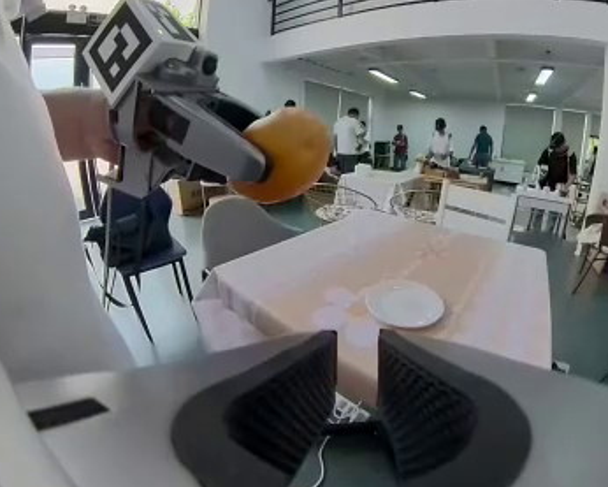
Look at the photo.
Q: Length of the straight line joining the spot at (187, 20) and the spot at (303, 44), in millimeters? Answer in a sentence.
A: The estimated distance from the spot at (303, 44) to the spot at (187, 20) is 1871 mm.
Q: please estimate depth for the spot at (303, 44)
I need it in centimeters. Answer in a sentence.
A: The z-distance from the camera to the spot at (303, 44) is 351.5 cm.
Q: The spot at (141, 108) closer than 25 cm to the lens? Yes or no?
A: Yes.
